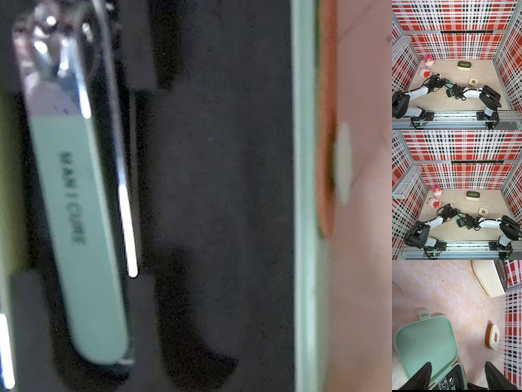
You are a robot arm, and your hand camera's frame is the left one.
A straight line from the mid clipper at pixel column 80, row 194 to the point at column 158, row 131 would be 1.5cm long.
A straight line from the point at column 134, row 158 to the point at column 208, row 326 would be 2.7cm long.
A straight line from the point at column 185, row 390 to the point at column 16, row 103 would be 4.9cm long.
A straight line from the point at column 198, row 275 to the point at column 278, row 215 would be 1.6cm long.
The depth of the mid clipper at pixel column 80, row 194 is 9.4cm.
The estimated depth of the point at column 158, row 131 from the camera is 9.1cm.
